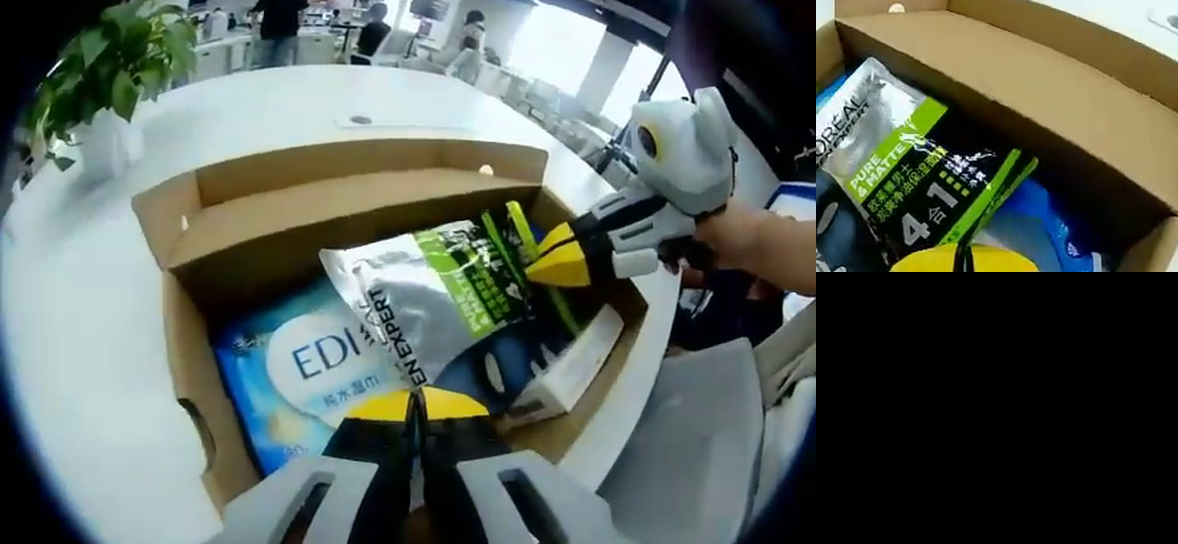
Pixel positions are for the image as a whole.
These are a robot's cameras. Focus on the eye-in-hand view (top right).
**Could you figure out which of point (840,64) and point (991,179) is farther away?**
Point (840,64) is farther.

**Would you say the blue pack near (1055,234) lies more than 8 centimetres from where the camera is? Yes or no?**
yes

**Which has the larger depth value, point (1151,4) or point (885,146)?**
That would be point (1151,4).

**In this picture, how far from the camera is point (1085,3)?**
About 34.7 centimetres from the camera.

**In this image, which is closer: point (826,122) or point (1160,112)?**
Going with point (826,122).

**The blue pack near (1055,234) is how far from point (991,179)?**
Best guess: 4.1 centimetres.

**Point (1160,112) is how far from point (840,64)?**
About 28.7 centimetres, straight-line.

